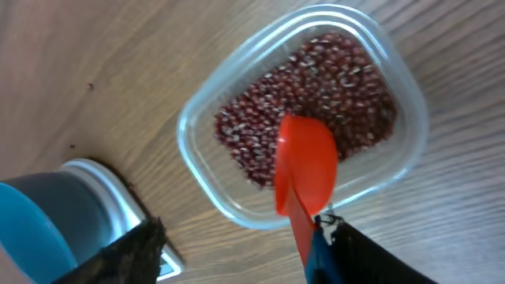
1. What planar nudge makes the fingers point straight at the blue bowl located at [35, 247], in inches? Roughly is fine. Answer in JSON. Positive means right and down.
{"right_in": -12, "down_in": 9}
